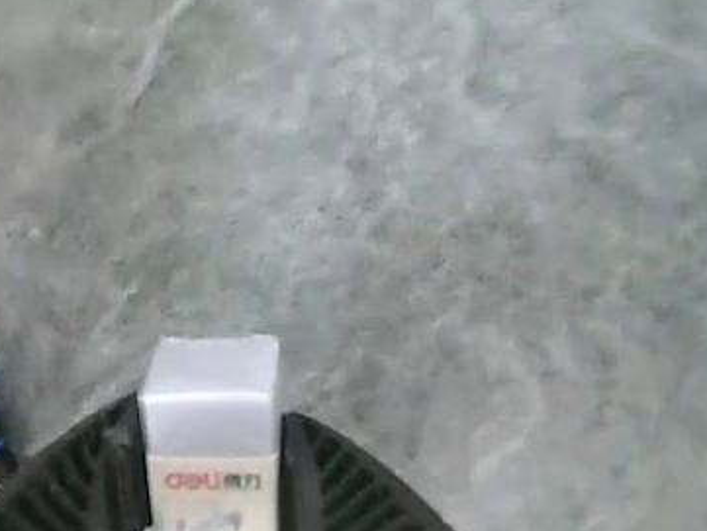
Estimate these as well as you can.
How far apart are the point at (398, 8) and the point at (422, 363) in real space, point to point (cm)? Round it. Number only.

7

How far apart are the point at (24, 261) and the point at (2, 445) in real space, point to point (cm)? Round it. Number only.

4

How far apart are the point at (281, 502) and the point at (267, 373) in real space, point to point (cm)? Round it. Number only.

2

